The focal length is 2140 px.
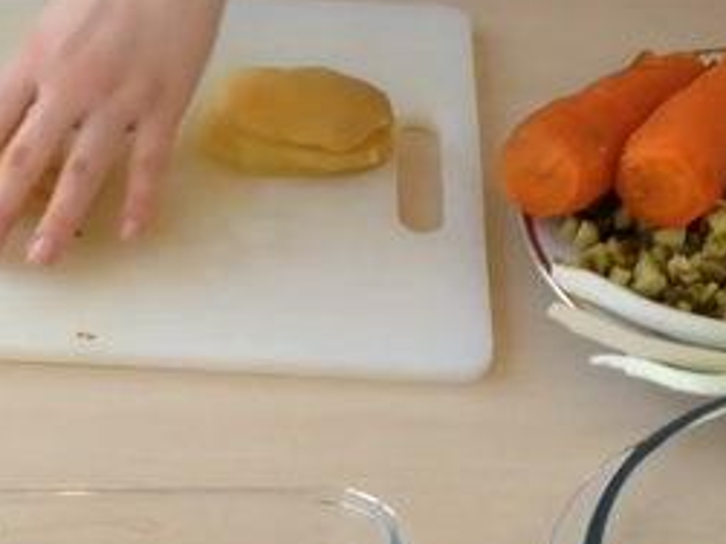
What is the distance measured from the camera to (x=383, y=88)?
123 cm

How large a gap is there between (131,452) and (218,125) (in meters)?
0.22

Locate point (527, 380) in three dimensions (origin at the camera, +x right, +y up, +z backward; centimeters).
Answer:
(8, -5, -108)

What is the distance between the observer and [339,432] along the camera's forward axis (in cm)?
103

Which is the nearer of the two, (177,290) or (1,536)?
(1,536)

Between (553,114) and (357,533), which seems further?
(553,114)

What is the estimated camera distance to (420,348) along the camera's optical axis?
107 centimetres

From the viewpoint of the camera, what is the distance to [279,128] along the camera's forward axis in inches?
44.8

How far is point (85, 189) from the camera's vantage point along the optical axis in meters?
1.05

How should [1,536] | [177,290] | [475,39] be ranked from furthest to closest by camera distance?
[475,39], [177,290], [1,536]

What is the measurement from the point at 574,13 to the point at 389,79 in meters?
0.15

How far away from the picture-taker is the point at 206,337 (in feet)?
3.47

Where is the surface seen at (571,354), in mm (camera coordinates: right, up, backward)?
(103, -41, -1095)

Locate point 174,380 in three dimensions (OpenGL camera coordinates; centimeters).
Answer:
(-9, -5, -105)

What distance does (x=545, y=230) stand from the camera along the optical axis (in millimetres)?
1121

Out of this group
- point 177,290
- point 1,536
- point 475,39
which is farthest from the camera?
point 475,39

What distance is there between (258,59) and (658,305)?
1.00ft

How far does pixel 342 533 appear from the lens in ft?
3.04

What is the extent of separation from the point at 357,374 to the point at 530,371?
0.29 ft

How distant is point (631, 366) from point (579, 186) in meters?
0.11

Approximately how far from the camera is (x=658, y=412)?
3.53 feet

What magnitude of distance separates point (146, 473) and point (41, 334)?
10 cm
